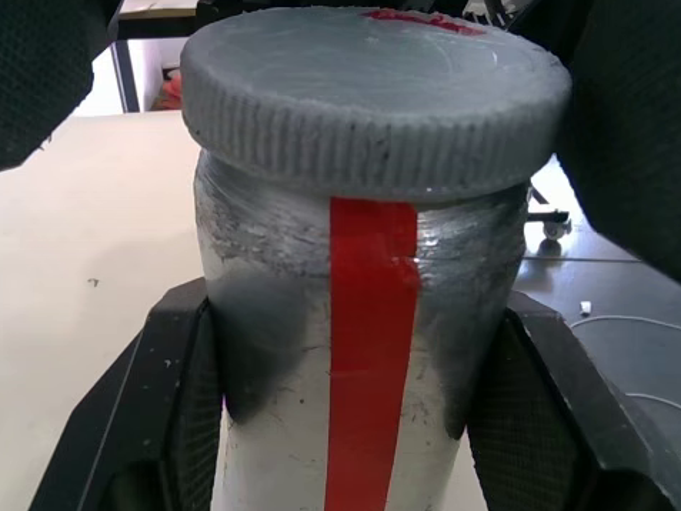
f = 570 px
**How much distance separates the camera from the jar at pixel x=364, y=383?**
Maybe 0.070 m.

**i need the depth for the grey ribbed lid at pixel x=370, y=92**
Approximately 0.059 m.

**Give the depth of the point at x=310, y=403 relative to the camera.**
That's 0.072 m.

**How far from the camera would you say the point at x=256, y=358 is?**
It's 0.073 m away.

